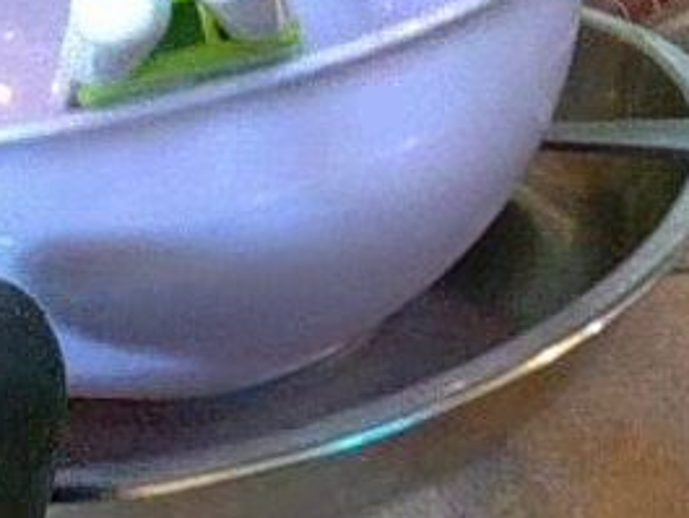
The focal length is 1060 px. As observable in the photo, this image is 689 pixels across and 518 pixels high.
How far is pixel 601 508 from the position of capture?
14.2cm

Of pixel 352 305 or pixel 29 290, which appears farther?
pixel 352 305

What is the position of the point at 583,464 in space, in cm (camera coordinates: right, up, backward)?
(3.4, -3.0, -15.0)

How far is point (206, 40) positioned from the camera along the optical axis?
0.414 ft

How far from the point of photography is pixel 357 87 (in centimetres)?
11.9

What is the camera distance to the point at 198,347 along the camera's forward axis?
0.14 m

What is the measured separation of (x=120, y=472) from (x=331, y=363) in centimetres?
6.2

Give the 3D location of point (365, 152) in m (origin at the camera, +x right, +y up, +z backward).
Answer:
(0.002, 0.012, -0.125)

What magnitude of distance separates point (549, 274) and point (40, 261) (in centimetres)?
9.8

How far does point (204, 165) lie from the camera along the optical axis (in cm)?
11.5

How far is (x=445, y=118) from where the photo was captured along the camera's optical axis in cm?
13.1

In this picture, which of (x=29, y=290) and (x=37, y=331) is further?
(x=29, y=290)

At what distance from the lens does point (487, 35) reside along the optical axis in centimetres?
13.0

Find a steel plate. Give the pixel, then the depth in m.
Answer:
[526,298], 0.182 m

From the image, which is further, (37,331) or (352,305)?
(352,305)

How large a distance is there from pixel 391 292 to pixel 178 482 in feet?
0.16

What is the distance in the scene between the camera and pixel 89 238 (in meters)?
0.12

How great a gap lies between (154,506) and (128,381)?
0.088 ft
